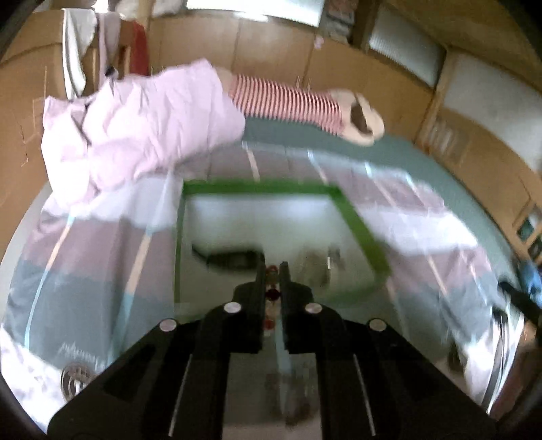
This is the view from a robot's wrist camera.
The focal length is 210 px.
From where this photo was taken, how far away is the green box @ (x=359, y=223)? Roughly is fine. -> I'd estimate 32 centimeters.
quick q: point (x=256, y=88) farther from cam than point (x=420, y=97)? Yes or no? -> No.
For my depth test, please say which of point (x=222, y=132) and point (x=130, y=303) is the farther object. -> I'd go with point (x=222, y=132).
Is the separation between point (x=387, y=290) and the camera under 50 centimeters? Yes or no? -> Yes.
Any idea how far the green box @ (x=359, y=223) is from point (x=420, y=97)? Roughly is fine. -> About 149 centimeters.
Estimate how far point (x=256, y=88) lies from point (x=387, y=290) in the physical scene. Roughly is fine. -> approx 84 centimeters
which of point (x=374, y=153) and point (x=390, y=338) does the camera see from farther away -> Point (x=374, y=153).
Q: distance between point (x=222, y=132) and point (x=374, y=153)? Roughly is fine. -> My estimate is 65 centimeters.
